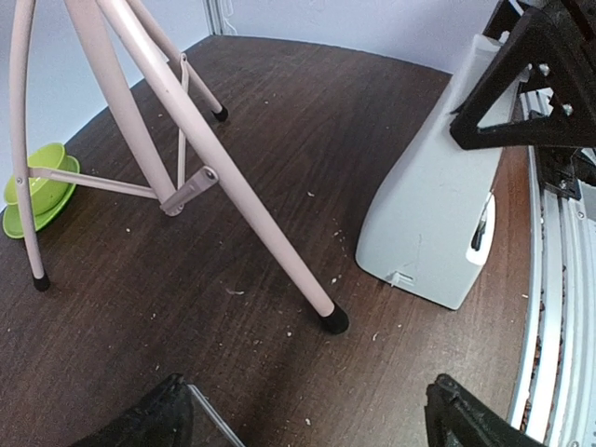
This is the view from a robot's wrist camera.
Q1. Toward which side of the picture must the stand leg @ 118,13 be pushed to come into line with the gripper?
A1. Right.

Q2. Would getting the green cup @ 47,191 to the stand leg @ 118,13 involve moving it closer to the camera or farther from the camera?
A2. Closer.

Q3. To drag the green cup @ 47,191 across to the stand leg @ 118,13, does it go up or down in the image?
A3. Up.

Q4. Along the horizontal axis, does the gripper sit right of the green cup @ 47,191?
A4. Yes.

